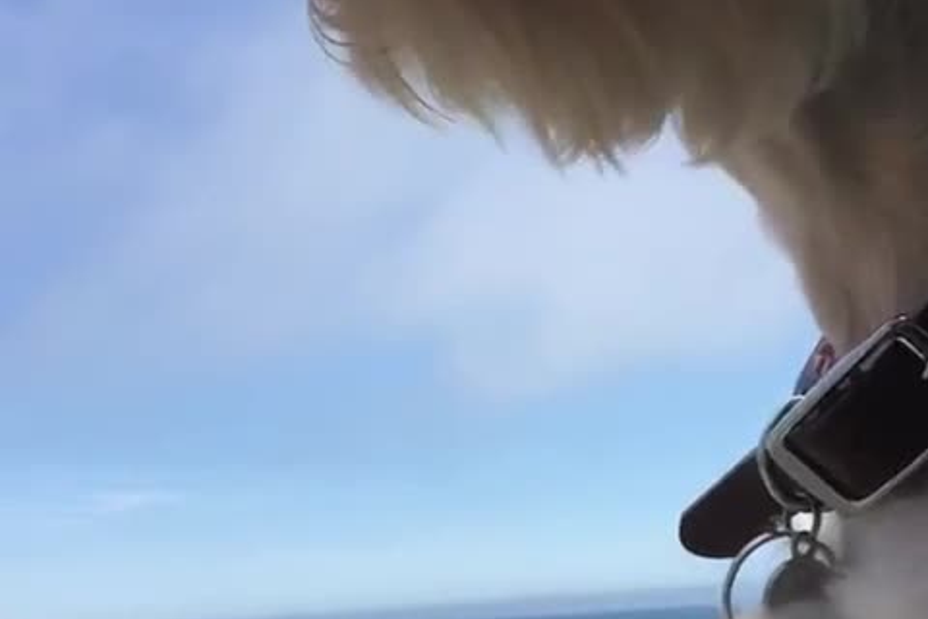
### Guess how far the dog tag is from the lens.
Roughly 538 millimeters from the viewpoint.

### Tell me how far into the scene the collar buckle at (872, 418) sits, measured from the camera.
Close to 517 millimeters.

### distance the dog tag at (799, 581) and the collar buckle at (872, 418)
Close to 40 millimeters.

### How much distance separates the camera from the metal buckle at (845, 391)?
The depth is 521 millimeters.

### Camera-to-spot at pixel (782, 22) range?
522 millimeters.

### Work out how far the metal buckle at (845, 391) is from the spot at pixel (689, 113).
About 61 millimeters.

### What's the range from the camera to the spot at pixel (689, 113)?
The camera is 535 millimeters from the spot at pixel (689, 113).

